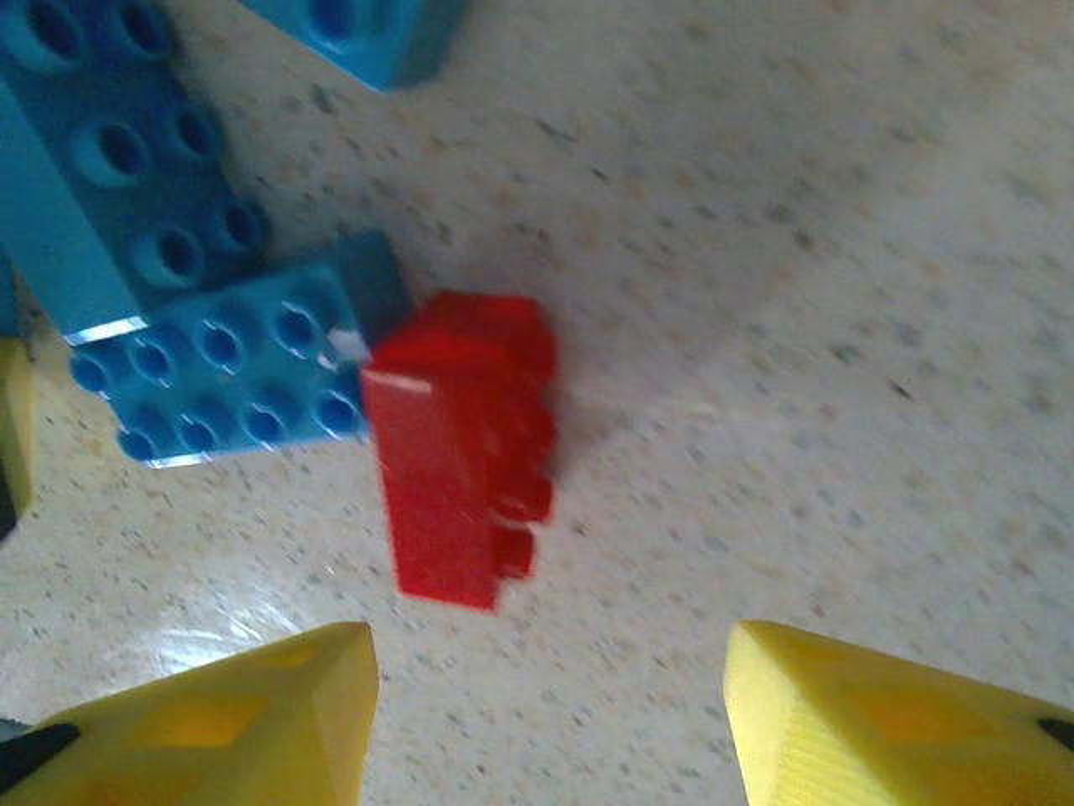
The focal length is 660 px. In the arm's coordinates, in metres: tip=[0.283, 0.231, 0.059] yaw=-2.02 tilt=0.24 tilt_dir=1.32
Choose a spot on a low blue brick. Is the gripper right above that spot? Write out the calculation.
Low blue brick: at (247, 365)
Where the gripper would land: (602, 467)
Offset right in the picture ≈ -0.061 m
Offset up in the picture ≈ 0.027 m
Picture right, in the arm's axes = (cos(yaw), sin(yaw)) = (cos(-2.02), sin(-2.02)) = (-0.434, -0.901)
Picture up, in the arm's axes = (-sin(yaw), cos(yaw)) = (0.901, -0.434)
Move = offset right × picture right + offset up × picture up = -0.061 × (-0.434, -0.901) + 0.027 × (0.901, -0.434) = (0.051, 0.043) m
New position = tip + move = (0.283, 0.231) + (0.051, 0.043) = (0.334, 0.274) m
Distance to move = √(0.051² + 0.043²) = 0.067 m
Lined up (within 0.02 m)? 0.067 ≥ 0.02, so no
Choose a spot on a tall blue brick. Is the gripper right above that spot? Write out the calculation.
Tall blue brick: at (393, 42)
Where the gripper would land: (602, 467)
Offset right in the picture ≈ -0.027 m
Offset up in the picture ≈ 0.076 m
Picture right, in the arm's axes = (cos(yaw), sin(yaw)) = (cos(-2.02), sin(-2.02)) = (-0.434, -0.901)
Picture up, in the arm's axes = (-sin(yaw), cos(yaw)) = (0.901, -0.434)
Move = offset right × picture right + offset up × picture up = -0.027 × (-0.434, -0.901) + 0.076 × (0.901, -0.434) = (0.080, -0.009) m
New position = tip + move = (0.283, 0.231) + (0.080, -0.009) = (0.363, 0.222) m
Distance to move = √(0.080² + (-0.009)²) = 0.081 m
Lined up (within 0.02 m)? 0.081 ≥ 0.02, so no
